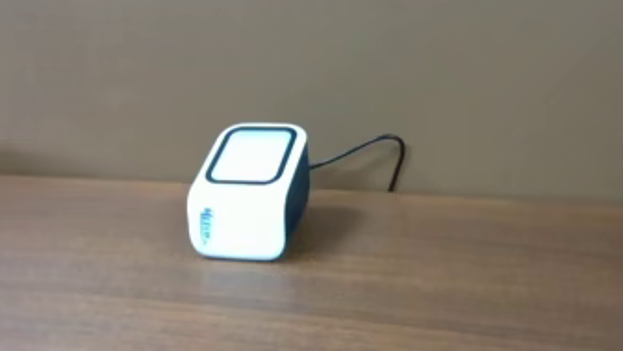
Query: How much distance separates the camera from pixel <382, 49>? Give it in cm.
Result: 59.0
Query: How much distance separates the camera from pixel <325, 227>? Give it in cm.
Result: 57.4
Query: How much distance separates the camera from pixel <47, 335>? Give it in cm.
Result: 45.5
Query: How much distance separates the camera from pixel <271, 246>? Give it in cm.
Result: 51.8
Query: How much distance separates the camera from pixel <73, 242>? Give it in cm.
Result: 59.5
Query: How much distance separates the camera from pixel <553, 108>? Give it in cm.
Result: 56.0
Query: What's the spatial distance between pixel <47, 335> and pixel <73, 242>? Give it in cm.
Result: 15.3
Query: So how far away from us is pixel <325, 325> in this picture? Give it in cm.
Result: 43.0
